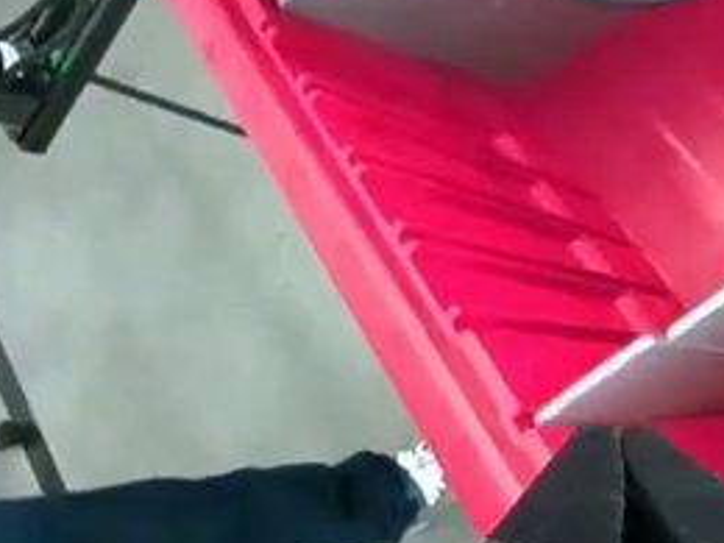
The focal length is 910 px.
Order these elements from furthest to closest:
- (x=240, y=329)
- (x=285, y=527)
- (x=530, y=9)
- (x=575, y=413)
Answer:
(x=240, y=329)
(x=285, y=527)
(x=530, y=9)
(x=575, y=413)

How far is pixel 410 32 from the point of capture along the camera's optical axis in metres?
0.337

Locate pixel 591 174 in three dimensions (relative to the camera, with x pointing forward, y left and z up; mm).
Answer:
(390, -101, 43)

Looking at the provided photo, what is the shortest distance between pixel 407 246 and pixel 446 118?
10.6 centimetres

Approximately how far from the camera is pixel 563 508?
0.078 metres

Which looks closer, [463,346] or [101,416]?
[463,346]

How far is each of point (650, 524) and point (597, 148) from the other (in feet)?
1.084

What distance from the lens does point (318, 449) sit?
60.67 inches

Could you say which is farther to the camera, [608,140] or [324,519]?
[324,519]

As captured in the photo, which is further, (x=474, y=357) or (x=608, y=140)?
(x=608, y=140)

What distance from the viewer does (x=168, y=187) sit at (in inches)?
74.68

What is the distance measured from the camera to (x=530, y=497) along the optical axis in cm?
8.2

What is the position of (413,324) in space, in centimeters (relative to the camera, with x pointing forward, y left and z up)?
(22.7, -1.4, -1.3)

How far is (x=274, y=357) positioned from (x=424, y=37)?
1.328m

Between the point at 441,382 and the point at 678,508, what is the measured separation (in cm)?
14.4

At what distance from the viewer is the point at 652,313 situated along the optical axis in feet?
1.069

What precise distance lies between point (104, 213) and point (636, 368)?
191.4cm

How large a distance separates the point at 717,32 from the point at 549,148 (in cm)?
8.7

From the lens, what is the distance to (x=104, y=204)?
2031mm

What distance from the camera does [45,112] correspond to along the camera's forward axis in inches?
28.92

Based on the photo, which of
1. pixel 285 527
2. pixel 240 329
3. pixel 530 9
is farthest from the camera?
pixel 240 329

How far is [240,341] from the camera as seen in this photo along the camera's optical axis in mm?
1699

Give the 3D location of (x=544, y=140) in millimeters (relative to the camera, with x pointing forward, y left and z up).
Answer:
(397, -82, 58)
